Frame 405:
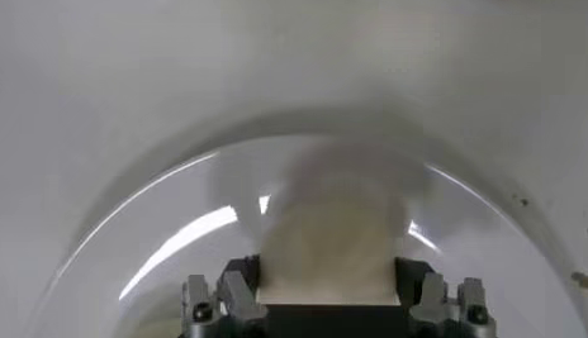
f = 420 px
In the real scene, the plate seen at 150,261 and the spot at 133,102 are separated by 10 centimetres, point to point.
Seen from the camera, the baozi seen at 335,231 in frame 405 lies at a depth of 23 centimetres.
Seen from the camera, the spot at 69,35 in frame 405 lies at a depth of 26 centimetres.
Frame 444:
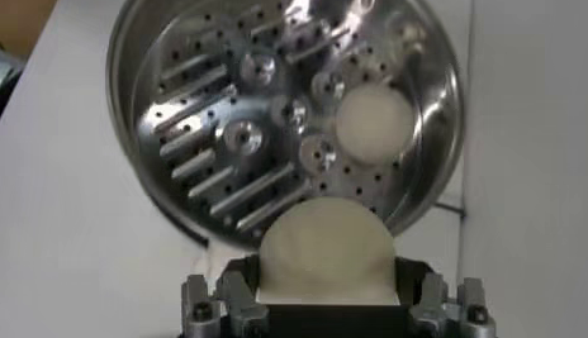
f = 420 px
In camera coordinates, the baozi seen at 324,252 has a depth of 22 centimetres.
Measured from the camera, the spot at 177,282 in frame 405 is 24 centimetres away.
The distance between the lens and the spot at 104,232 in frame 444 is 48 centimetres.
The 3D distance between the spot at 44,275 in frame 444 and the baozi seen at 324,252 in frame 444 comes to 38 centimetres.
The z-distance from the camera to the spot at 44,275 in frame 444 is 45 centimetres.
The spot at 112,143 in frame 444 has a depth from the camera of 51 centimetres.
